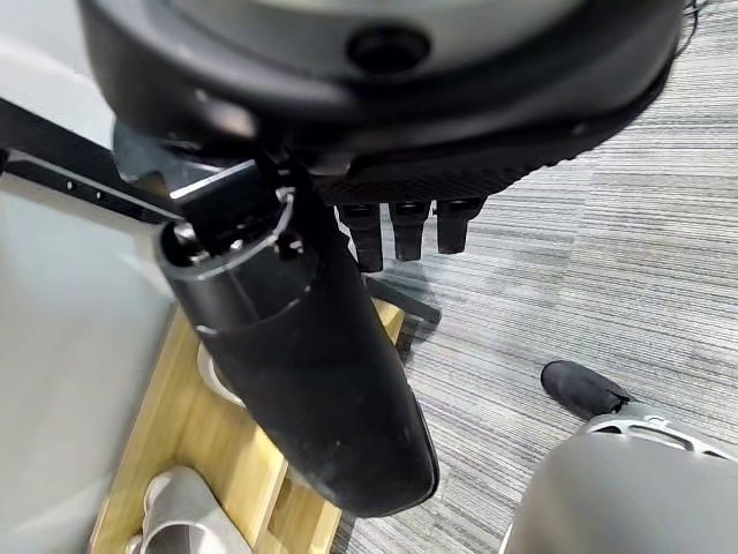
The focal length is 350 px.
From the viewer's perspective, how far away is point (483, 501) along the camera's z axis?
1.878ft

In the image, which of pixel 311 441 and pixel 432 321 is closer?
pixel 311 441

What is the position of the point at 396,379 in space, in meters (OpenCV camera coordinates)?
(0.007, 0.022, 0.081)

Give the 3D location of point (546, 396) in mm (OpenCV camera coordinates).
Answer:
(288, 176, 558)

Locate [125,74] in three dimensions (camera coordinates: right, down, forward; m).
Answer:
(-0.032, -0.028, 0.046)

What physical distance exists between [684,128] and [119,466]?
0.962 metres

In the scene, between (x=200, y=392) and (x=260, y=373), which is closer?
(x=260, y=373)

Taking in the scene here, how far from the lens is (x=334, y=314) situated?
66 mm

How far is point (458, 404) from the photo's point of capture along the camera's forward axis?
62.7 cm

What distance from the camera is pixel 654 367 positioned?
49.8 centimetres

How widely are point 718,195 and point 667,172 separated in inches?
2.95

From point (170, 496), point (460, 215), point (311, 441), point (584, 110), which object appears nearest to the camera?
point (584, 110)

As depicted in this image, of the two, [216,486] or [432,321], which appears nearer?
[216,486]

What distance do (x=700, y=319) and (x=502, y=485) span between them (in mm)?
381

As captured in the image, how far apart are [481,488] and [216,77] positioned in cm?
67.8

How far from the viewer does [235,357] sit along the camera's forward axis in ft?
0.210

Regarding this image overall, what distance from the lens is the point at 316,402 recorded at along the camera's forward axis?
7.1cm

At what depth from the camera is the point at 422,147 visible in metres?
0.052

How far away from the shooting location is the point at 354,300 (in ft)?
0.231

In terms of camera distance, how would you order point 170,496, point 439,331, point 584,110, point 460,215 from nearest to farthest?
1. point 584,110
2. point 460,215
3. point 170,496
4. point 439,331

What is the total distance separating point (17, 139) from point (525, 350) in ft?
2.098

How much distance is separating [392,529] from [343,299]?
73.3cm

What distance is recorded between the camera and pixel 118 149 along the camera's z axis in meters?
0.059
